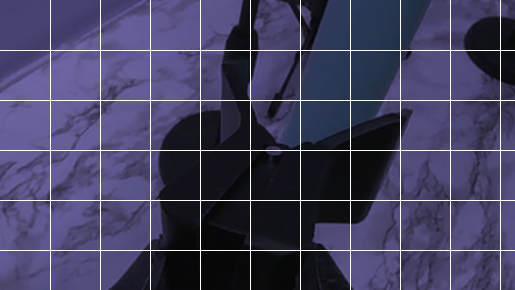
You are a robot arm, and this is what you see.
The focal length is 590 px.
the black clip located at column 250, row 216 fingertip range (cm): 2.8
